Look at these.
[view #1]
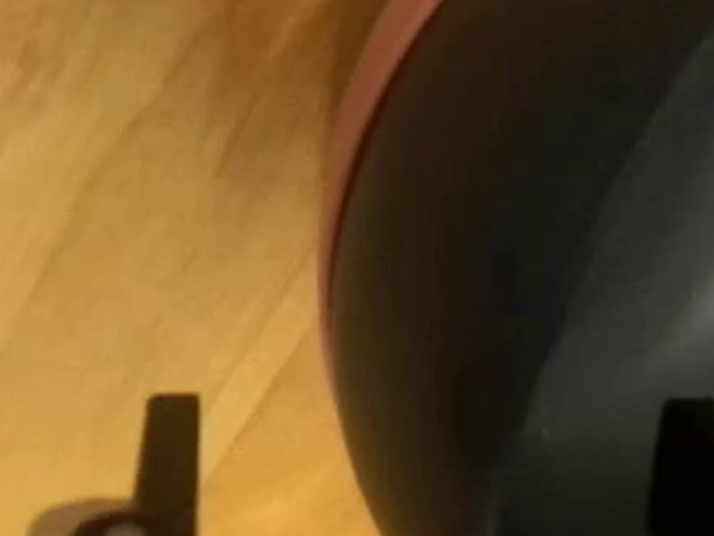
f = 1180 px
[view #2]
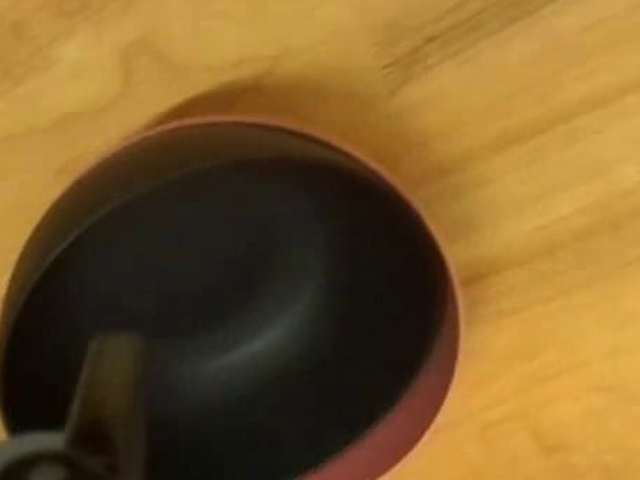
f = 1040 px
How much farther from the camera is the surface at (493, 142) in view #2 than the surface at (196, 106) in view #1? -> 19.1 centimetres
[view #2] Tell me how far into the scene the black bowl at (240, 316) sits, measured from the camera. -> 46.2 centimetres
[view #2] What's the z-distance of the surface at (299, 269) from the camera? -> 45.4 centimetres
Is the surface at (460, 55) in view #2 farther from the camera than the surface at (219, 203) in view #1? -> Yes
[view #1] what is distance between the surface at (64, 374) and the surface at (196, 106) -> 7.4 centimetres
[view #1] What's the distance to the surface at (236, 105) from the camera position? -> 24.7 centimetres
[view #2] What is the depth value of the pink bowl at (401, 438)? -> 44.1 centimetres
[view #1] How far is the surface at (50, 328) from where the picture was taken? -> 26.5 centimetres
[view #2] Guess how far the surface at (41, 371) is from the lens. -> 42.0 centimetres
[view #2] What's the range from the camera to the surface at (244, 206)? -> 44.3 centimetres
